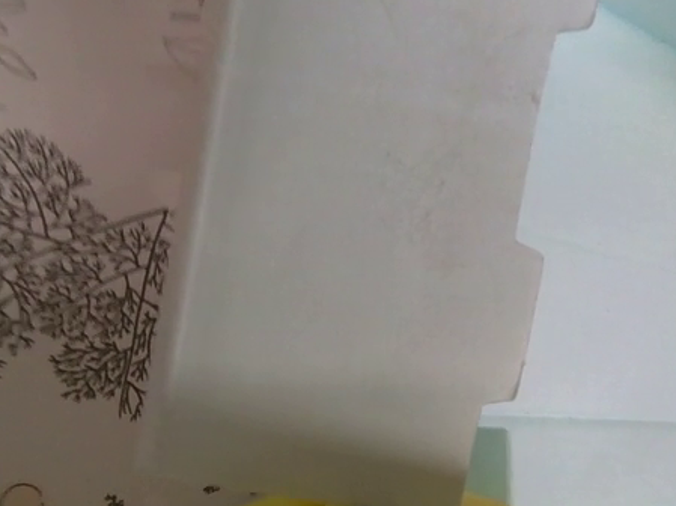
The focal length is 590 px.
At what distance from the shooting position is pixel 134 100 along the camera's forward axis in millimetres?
147

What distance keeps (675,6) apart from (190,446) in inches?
5.41

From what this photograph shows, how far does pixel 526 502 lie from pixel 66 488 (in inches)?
4.17

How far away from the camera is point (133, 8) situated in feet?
0.504

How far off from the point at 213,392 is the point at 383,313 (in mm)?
21

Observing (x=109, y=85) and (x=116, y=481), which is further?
(x=109, y=85)

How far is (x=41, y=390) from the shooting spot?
4.76 inches

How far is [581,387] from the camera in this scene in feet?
0.509

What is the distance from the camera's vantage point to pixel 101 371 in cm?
12.6

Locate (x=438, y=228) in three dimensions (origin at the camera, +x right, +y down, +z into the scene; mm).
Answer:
(11, -3, 66)

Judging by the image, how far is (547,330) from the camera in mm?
149

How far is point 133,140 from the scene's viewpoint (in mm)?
143

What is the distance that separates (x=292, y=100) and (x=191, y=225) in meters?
0.017

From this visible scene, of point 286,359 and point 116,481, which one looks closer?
point 286,359

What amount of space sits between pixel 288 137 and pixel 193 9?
113 mm

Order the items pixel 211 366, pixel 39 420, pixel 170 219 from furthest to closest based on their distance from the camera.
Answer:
pixel 170 219, pixel 39 420, pixel 211 366

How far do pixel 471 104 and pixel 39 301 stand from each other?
0.333 ft

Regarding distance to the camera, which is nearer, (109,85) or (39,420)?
(39,420)

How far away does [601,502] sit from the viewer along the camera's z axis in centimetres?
15.2

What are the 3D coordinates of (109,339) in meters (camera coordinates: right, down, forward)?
(-0.049, 0.019, 0.128)

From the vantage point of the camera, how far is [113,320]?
0.426 ft

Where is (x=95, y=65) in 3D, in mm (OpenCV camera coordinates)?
(-58, -45, 145)

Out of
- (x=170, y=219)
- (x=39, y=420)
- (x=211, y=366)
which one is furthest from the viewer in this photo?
(x=170, y=219)
